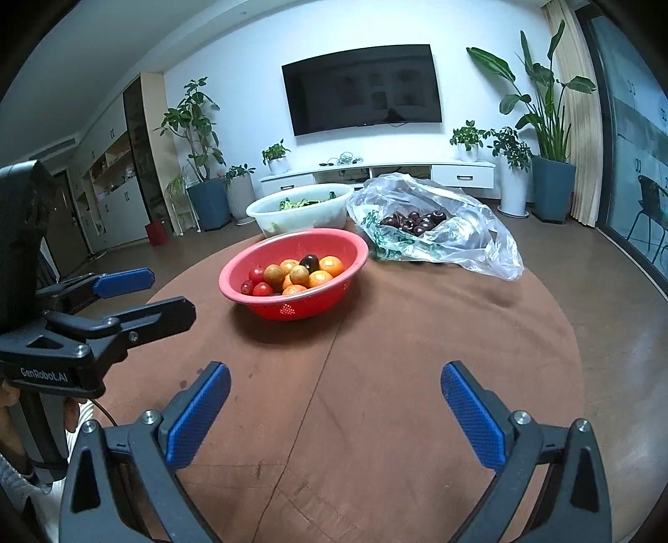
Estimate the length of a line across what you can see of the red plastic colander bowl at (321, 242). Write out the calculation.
True span ≈ 17.2 cm
Edge pixels: (220, 290), (365, 262)
Apparent span = sqrt((365 - 220)^2 + (290 - 262)^2) = 148 px
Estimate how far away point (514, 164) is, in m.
1.462
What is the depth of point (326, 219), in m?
0.471
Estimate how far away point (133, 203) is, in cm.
264.4
